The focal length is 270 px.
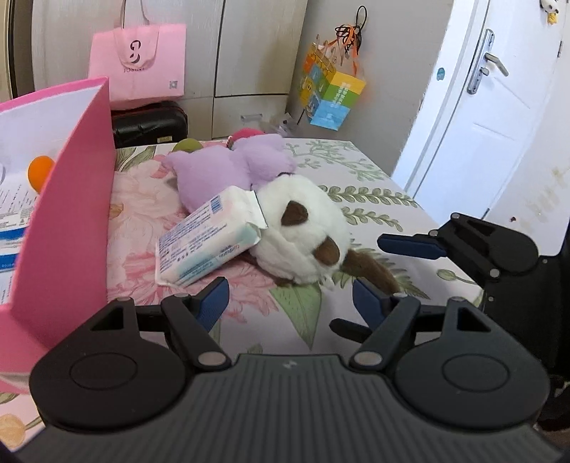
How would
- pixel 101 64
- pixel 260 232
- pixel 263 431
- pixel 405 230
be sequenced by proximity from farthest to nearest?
1. pixel 101 64
2. pixel 405 230
3. pixel 260 232
4. pixel 263 431

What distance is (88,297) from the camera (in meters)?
0.12

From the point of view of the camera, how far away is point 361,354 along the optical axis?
6.2 centimetres

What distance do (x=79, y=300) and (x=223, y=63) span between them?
0.97 meters

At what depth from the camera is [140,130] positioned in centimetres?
65.2

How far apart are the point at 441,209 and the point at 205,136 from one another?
0.98m

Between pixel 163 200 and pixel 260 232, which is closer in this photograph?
pixel 260 232

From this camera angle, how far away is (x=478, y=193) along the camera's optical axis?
0.96 metres

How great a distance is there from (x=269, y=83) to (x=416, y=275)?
0.99 meters

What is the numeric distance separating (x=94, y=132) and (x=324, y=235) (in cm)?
20.3

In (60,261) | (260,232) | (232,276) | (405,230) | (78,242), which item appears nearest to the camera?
(60,261)

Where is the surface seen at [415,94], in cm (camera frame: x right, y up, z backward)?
(31.7, 31.5, -55.0)

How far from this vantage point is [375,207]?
0.31m

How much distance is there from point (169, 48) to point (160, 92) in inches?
5.72

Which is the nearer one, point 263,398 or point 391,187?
point 263,398

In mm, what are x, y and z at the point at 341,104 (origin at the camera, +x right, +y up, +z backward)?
(157, 343, -715)

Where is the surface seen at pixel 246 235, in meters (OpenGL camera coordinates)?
(-0.026, -0.009, -0.166)

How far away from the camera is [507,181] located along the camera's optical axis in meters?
1.03

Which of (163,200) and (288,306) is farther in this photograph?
(163,200)

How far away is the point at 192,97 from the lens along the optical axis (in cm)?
86.7

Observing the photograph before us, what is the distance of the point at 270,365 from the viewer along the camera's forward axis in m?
0.06

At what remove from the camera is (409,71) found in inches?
21.55

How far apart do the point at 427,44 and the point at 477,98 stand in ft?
0.85
